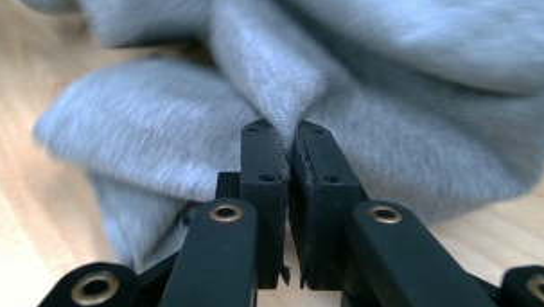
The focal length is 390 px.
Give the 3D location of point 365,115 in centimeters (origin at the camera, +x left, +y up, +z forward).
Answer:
(-3.0, 1.2, 12.8)

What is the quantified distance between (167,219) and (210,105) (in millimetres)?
41

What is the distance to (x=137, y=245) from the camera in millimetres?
123

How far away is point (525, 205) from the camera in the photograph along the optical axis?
16.8 centimetres

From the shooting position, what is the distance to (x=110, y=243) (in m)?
0.14

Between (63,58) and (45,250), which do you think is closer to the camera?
(45,250)

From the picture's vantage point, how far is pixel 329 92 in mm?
124

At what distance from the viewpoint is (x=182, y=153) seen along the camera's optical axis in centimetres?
11.2

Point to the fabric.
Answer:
(372, 60)

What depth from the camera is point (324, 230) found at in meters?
0.08

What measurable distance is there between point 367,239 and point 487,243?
113 mm

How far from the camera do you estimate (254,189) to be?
79mm

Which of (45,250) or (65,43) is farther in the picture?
(65,43)

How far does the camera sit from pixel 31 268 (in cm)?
14.3

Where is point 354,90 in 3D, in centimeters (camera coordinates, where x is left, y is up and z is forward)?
(-2.7, 2.1, 13.0)

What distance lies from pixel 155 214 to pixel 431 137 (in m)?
0.09

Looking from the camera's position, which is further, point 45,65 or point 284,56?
point 45,65

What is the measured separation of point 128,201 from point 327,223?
0.07 meters
